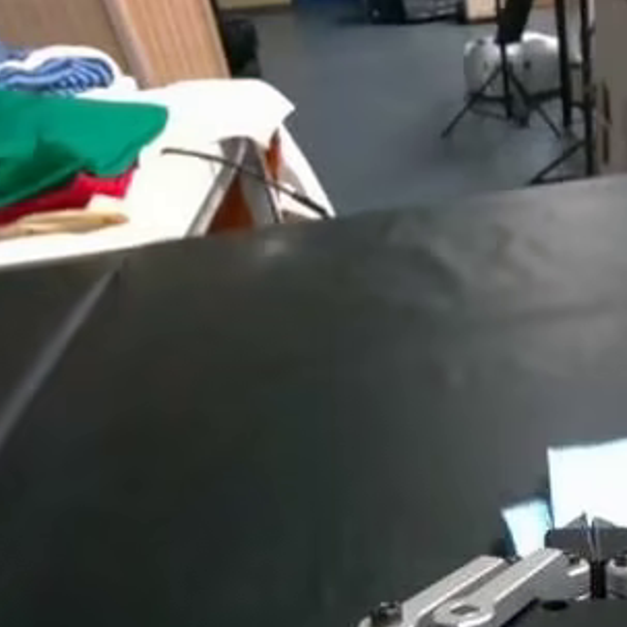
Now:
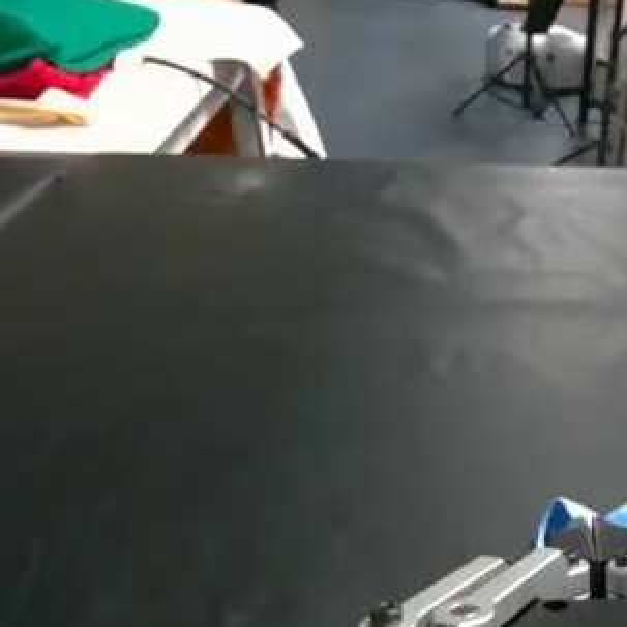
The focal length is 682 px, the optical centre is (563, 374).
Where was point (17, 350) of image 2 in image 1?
[120, 421]
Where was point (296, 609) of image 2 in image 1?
[375, 581]
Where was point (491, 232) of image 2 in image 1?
[486, 258]
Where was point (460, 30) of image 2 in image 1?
[436, 52]
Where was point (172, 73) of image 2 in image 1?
[188, 160]
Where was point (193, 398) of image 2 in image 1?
[265, 437]
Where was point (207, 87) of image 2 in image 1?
[219, 167]
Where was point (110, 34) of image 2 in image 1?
[131, 135]
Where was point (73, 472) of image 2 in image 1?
[186, 508]
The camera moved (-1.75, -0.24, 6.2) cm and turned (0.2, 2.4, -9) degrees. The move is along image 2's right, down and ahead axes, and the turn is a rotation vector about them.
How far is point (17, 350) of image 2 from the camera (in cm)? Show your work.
In image 1: (120, 421)
Lens distortion: too large to triangulate
Depth by eye ≈ 30.4 cm
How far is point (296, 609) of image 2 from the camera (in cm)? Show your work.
In image 1: (375, 581)
Lens distortion: small
Corrected for the turn = (375, 581) rotated by (-0.2, -2.4, 9) degrees = (313, 552)
Parallax in y = 552 − 609 = -57 px
Pixels from centre = 552 − 374 = 178 px
Depth = (focal length × move down − pixels from centre × move ahead) ÷ parallax = (682 × (-0.24) − 178 × 6.2) ÷ (-57) = (-163.68 − 1103.6) ÷ (-57) = -1267.28 ÷ (-57) = 22.2 cm
